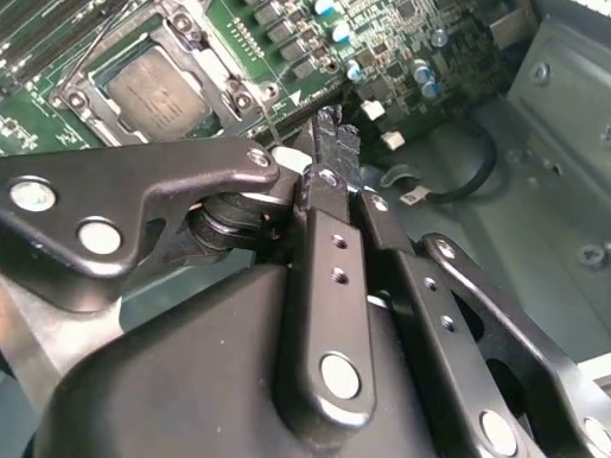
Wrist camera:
Q1. Can you tell how far the cpu is from the camera? A rough figure will do. Say it as you would aloud.
A1. Twenty-three centimetres

Q2. the cpu how wide
A rough figure will do. Say it as you would aloud.
A2. Four centimetres

